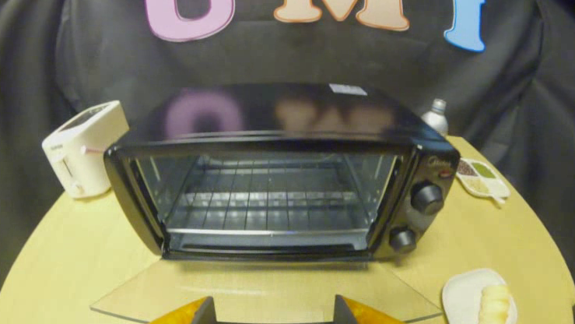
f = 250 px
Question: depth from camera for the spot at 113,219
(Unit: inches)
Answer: 14.6 inches

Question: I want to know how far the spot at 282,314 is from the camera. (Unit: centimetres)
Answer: 25.1 centimetres

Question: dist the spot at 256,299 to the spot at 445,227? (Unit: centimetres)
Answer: 34.4 centimetres

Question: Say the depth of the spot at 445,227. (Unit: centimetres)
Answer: 37.5 centimetres

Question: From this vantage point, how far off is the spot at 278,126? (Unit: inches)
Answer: 9.2 inches

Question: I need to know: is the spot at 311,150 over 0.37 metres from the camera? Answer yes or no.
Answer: no

